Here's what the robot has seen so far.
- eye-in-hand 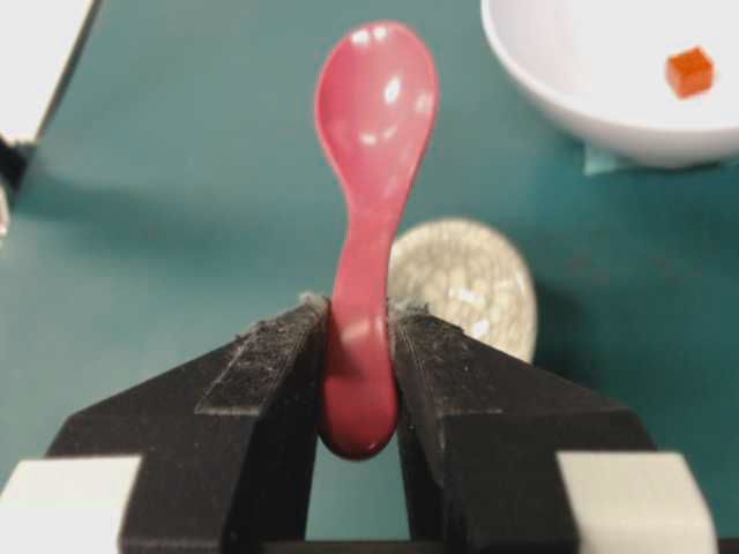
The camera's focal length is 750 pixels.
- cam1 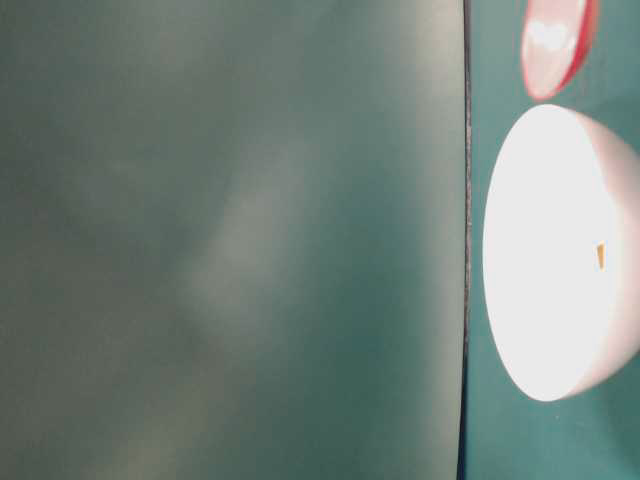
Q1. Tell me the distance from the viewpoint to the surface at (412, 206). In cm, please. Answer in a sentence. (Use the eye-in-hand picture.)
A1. I'd say 35.0 cm.

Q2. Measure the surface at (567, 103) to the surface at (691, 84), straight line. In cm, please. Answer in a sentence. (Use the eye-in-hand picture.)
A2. It comes to 8.9 cm.

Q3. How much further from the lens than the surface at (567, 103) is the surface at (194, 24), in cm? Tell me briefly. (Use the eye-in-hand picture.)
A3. Around 20.4 cm deeper.

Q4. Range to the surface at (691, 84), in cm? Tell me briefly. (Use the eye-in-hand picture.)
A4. About 32.0 cm from the camera.

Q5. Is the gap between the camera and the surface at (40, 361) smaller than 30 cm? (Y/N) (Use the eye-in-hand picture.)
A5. N

